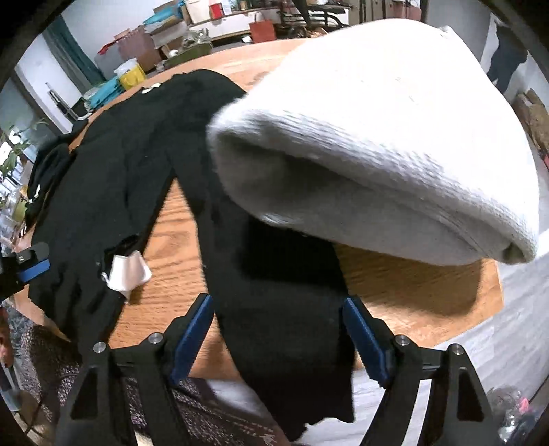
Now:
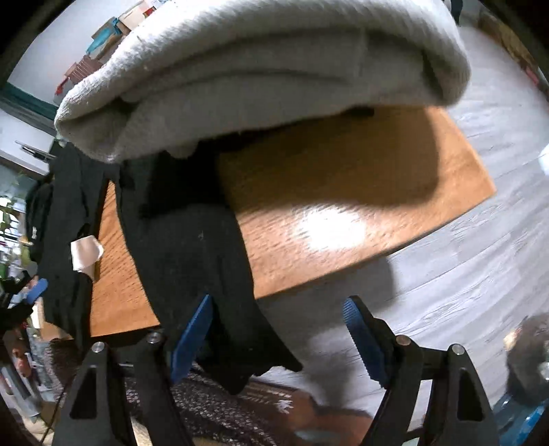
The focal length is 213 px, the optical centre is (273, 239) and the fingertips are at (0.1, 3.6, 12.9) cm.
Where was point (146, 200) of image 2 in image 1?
[246, 250]
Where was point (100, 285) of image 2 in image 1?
[137, 311]
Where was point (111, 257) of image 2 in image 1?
[166, 288]
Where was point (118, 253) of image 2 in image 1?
[180, 289]
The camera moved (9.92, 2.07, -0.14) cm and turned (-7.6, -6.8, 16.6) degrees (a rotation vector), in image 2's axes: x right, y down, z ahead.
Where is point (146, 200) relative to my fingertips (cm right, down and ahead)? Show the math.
Same point in image 1: (246, 250)
Lens distortion: too large to triangulate
Estimated depth ≈ 13.7 cm
Right of the camera ≈ -9.6 cm
Down from the camera ≈ -3.0 cm
Offset = (right, down, depth) - fingertips = (-9.6, -3.0, 13.7) - (0.1, 3.6, 12.9) = (-9.7, -6.6, 0.8) cm
If I closed now, would that point be between the fingertips? no
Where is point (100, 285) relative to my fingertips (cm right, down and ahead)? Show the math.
Same point in image 1: (137, 311)
Lens distortion: too large to triangulate
Estimated depth ≈ 16.4 cm
Right of the camera ≈ -18.3 cm
Down from the camera ≈ 4.8 cm
Offset = (right, down, depth) - fingertips = (-18.3, 4.8, 16.4) - (0.1, 3.6, 12.9) = (-18.4, 1.2, 3.5) cm
If I closed now, would that point be between the fingertips? no
